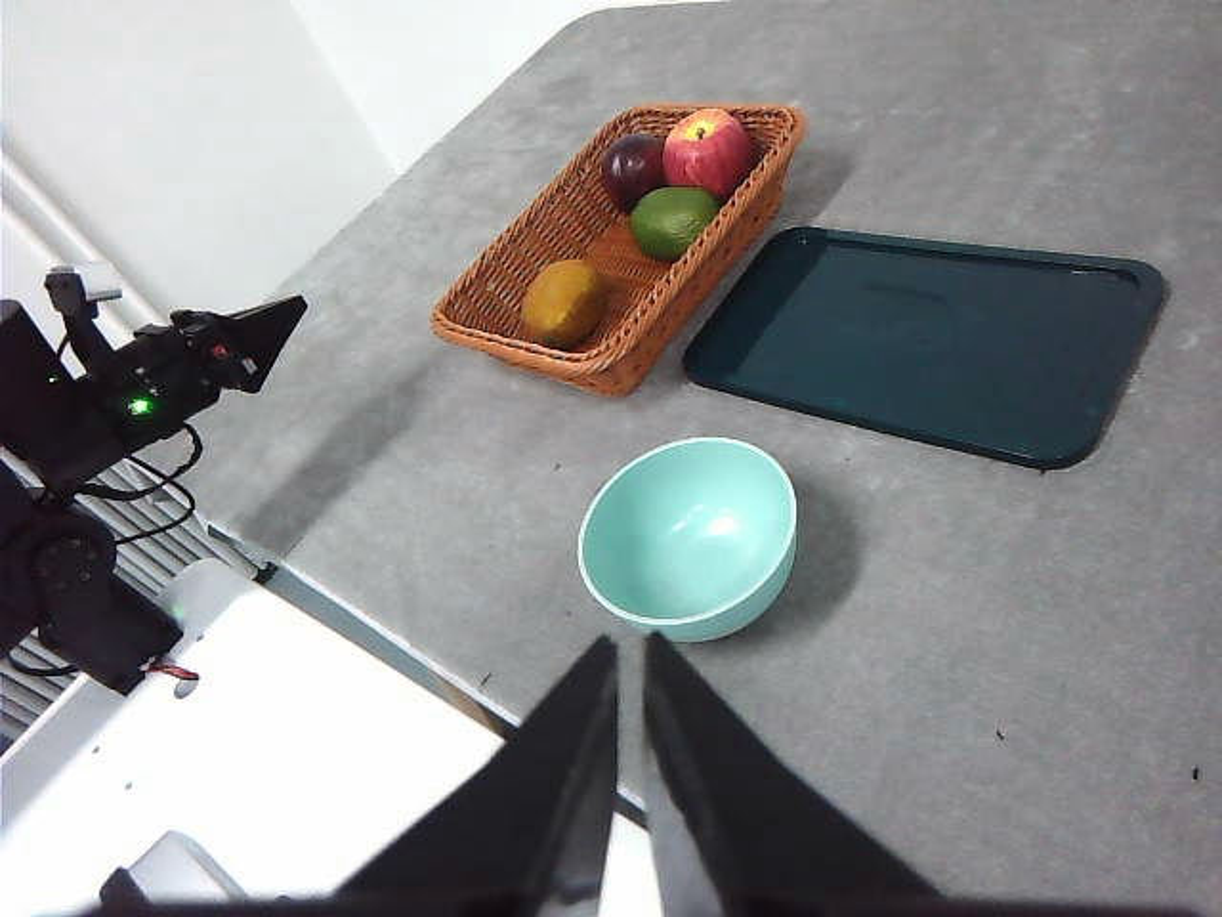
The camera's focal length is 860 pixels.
The green fruit seen at (669, 218) has a depth from the camera of 63.9 centimetres.
Measured in 3D, the distance from the dark purple fruit seen at (634, 172) to the red fruit seen at (711, 151) is 7.2 centimetres.
The distance from the camera to the red fruit seen at (711, 151) is 64.7 centimetres.
The real-world length of the glossy black tray seen at (974, 348) comes to approximately 26.5 centimetres.
A grasp on the red fruit seen at (711, 151) requires a jaw opening of about 6.9 centimetres.
